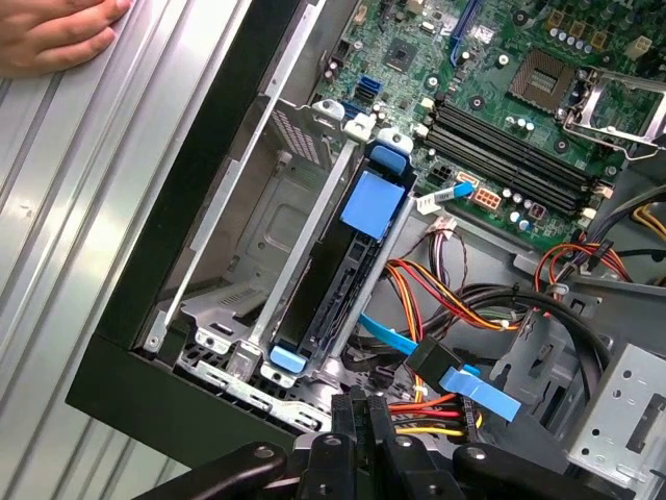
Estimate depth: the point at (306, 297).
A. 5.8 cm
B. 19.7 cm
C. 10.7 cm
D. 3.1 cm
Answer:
B
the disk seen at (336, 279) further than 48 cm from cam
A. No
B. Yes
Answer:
A
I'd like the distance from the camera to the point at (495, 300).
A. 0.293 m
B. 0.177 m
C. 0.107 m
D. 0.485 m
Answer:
A
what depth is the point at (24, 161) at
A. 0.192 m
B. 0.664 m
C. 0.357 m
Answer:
C
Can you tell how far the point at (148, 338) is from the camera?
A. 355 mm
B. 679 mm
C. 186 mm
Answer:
C
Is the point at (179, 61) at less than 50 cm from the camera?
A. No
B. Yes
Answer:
B
